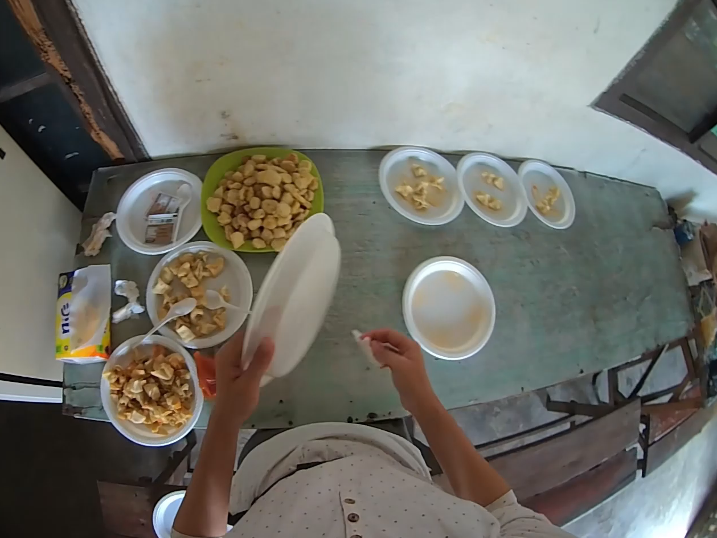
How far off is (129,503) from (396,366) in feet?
2.636

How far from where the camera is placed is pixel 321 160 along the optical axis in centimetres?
77.6

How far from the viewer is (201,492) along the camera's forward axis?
29.8cm

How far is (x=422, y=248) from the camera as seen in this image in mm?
744

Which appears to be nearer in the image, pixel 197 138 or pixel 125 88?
pixel 125 88

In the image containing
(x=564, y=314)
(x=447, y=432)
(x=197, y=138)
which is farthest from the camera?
(x=564, y=314)

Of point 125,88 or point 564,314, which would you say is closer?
point 125,88

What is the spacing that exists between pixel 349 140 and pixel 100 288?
0.608 meters

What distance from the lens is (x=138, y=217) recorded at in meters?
0.634

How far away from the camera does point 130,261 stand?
0.606 meters

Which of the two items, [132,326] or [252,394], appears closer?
[252,394]

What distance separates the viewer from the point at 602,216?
0.894 metres

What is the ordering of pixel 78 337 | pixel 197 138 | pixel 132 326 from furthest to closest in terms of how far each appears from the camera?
pixel 197 138 > pixel 132 326 > pixel 78 337

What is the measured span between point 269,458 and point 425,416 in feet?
0.710

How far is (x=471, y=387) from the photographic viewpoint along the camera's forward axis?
0.666m

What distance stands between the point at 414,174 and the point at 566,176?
529mm

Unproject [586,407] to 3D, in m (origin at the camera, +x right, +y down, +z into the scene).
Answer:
(1.143, 0.641, 1.336)

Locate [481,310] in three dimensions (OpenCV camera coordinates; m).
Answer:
(0.260, 0.084, 0.701)

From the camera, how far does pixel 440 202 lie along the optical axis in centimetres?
77.8

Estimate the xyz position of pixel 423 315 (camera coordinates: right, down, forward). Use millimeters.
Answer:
(129, 90, 677)

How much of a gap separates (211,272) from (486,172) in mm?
698

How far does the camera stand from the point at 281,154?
72.7 cm

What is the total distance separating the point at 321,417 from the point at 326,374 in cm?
8.0
